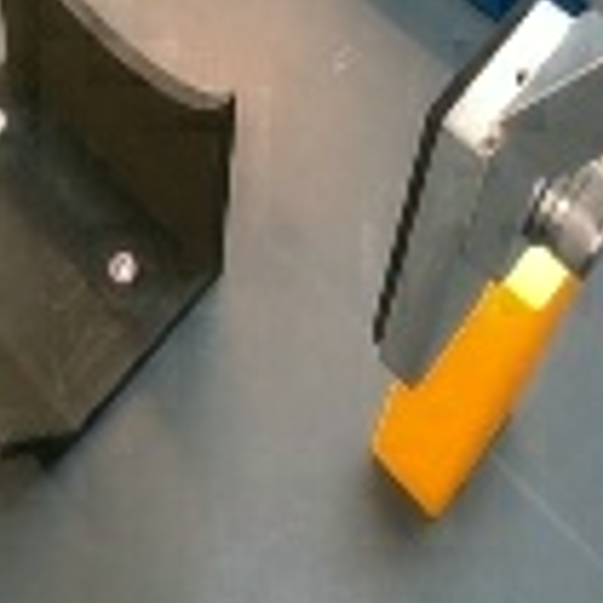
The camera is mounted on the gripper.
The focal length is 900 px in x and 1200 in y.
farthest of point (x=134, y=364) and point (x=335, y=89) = Point (x=335, y=89)
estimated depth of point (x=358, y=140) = 38 cm
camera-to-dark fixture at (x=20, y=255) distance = 33 cm
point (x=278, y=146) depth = 37 cm
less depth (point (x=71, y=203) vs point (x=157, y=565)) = Point (x=157, y=565)
